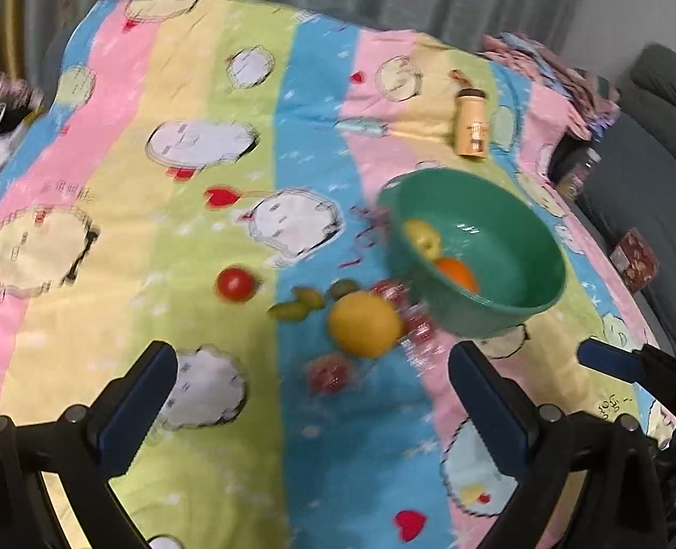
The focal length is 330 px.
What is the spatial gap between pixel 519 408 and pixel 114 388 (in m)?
0.111

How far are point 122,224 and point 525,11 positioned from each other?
154.1 cm

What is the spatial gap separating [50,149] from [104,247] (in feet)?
0.848

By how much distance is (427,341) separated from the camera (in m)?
0.276

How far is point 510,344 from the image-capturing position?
30.5 centimetres

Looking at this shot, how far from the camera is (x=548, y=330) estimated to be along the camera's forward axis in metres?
0.332

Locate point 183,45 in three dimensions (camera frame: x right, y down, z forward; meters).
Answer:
(-0.260, -0.390, 0.409)

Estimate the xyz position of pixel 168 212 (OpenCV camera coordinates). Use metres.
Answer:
(-0.184, -0.066, 0.316)

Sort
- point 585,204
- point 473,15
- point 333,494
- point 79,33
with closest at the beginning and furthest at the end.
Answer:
1. point 333,494
2. point 79,33
3. point 585,204
4. point 473,15

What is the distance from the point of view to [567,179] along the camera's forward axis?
689 millimetres

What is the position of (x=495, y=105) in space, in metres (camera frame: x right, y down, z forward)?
(0.368, -0.376, 0.605)

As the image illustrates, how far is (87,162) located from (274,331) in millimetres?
357

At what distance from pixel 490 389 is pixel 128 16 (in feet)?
2.319

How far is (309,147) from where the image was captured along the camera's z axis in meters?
0.475

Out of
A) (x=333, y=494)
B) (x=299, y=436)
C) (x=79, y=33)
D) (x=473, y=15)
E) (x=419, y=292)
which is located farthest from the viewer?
(x=473, y=15)

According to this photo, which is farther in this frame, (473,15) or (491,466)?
(473,15)

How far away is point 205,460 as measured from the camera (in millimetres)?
180

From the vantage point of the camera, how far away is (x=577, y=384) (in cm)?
28.6

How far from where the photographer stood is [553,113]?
604 mm

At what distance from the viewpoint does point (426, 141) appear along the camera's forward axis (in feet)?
1.972

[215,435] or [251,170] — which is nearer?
[215,435]

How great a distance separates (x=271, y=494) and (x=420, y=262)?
20.8cm

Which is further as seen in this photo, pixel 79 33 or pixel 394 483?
pixel 79 33
